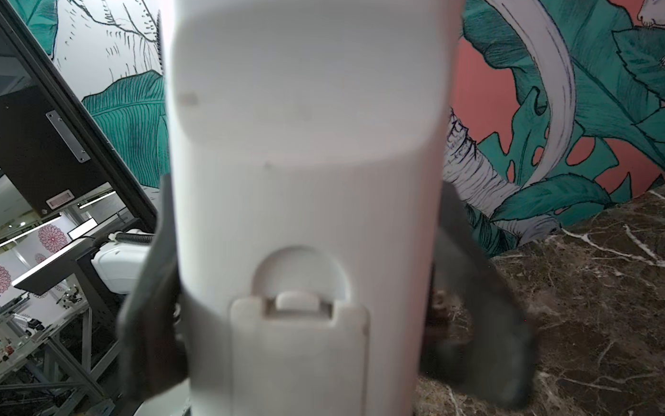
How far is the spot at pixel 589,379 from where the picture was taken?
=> 35 cm
